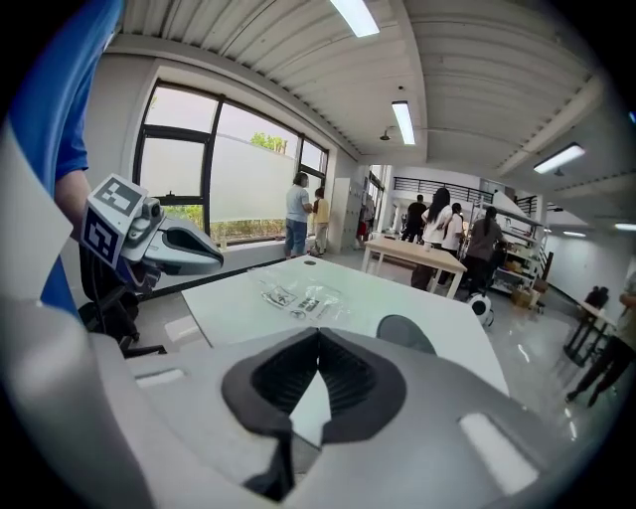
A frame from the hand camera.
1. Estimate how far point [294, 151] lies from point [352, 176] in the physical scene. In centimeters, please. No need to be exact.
That's roughly 202cm.
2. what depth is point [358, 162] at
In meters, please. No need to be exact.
I'd estimate 4.08m.
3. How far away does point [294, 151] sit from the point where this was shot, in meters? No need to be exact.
Close to 2.68m.
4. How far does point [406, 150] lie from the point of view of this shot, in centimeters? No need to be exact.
It's about 306cm away.
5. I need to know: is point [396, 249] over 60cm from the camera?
Yes.
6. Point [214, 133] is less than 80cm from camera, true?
No.
